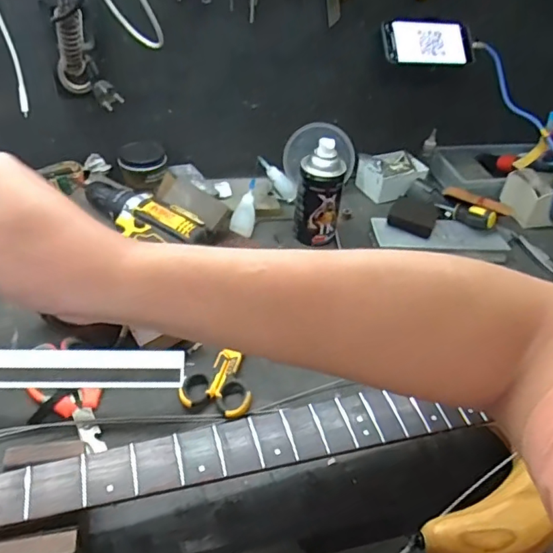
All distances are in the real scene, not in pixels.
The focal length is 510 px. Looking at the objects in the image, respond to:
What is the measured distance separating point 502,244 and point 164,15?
589 millimetres

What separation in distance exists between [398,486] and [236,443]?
18.2 centimetres

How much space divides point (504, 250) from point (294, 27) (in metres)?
0.46

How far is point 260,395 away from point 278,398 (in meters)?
0.02

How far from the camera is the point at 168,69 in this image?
0.75 meters

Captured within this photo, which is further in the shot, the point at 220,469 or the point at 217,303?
the point at 220,469

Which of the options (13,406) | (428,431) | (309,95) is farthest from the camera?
(309,95)

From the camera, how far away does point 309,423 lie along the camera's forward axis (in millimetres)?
459

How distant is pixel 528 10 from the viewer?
2.722 ft

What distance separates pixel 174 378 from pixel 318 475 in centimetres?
17.0

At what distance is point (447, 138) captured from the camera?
1245 mm

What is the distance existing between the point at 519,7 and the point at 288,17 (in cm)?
38.7

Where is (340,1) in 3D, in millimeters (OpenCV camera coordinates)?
(94, -403, 745)

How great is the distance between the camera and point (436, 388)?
306 millimetres

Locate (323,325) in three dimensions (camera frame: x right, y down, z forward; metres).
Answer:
(0.028, 0.030, 0.305)

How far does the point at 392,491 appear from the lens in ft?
1.65

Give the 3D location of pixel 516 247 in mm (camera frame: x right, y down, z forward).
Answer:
(373, -45, 788)

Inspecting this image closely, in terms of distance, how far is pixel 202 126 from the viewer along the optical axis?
0.82 m

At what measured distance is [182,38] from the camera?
0.72 metres

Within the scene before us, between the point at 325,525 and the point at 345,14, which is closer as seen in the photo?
the point at 325,525

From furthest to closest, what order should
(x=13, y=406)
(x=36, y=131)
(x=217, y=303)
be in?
(x=36, y=131) → (x=13, y=406) → (x=217, y=303)

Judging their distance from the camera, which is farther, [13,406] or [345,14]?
[345,14]

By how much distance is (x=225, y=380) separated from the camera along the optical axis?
21.64 inches
